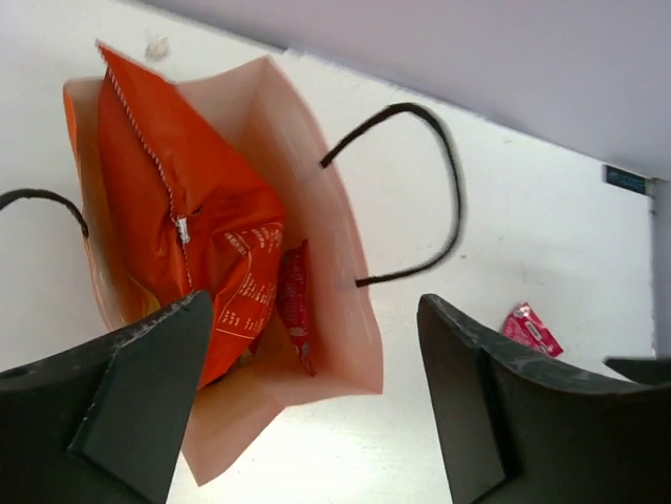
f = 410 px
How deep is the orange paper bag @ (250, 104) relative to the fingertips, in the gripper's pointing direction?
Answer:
approximately 6in
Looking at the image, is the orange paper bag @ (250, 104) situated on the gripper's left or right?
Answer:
left
